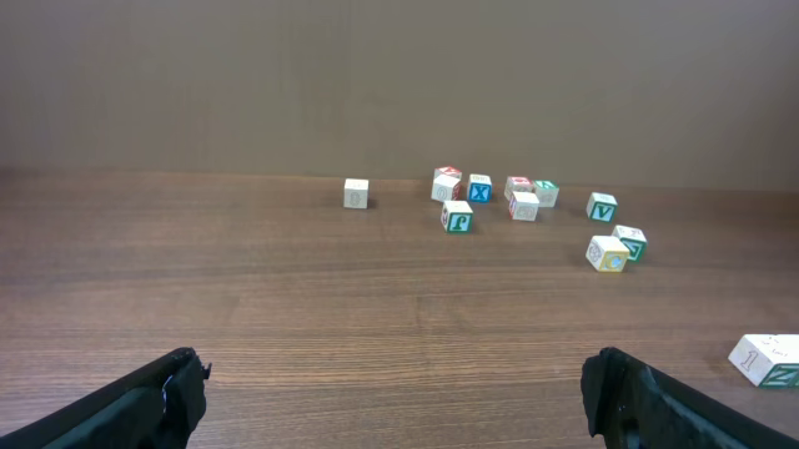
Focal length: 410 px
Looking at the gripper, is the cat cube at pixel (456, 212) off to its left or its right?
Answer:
right
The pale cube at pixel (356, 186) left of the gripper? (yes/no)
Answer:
yes
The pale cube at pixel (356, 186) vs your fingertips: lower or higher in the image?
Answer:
higher
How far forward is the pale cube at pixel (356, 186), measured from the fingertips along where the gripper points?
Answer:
42.4 centimeters
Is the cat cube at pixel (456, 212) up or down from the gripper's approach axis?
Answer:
down
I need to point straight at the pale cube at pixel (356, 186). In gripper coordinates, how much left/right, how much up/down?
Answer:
5.9 centimeters left and 11.4 centimeters down
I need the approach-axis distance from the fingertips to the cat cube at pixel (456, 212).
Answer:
37.7 centimeters
